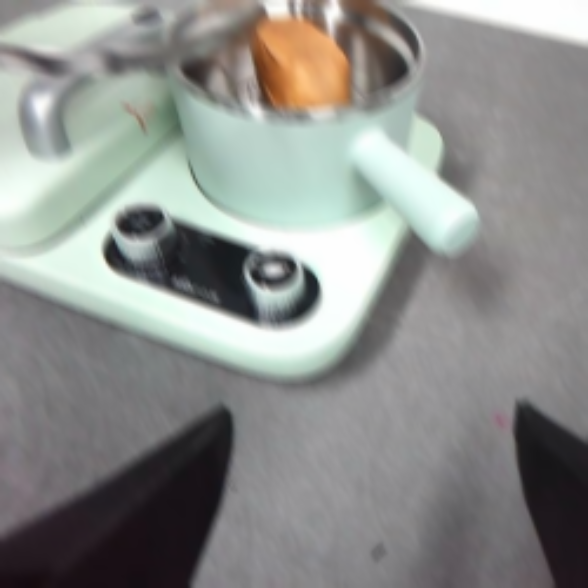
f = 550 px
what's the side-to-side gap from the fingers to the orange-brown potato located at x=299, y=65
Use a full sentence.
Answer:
To line the gripper up with the orange-brown potato located at x=299, y=65, it needs to move 0.045 m to the left.
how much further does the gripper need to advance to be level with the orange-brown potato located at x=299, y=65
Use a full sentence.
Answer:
The approach depth from the fingertips to the orange-brown potato located at x=299, y=65 is about 0.260 m.
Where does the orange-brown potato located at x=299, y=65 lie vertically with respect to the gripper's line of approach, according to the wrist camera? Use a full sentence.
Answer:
To line the gripper up with the orange-brown potato located at x=299, y=65 in its own frame, it must move 0.079 m up.
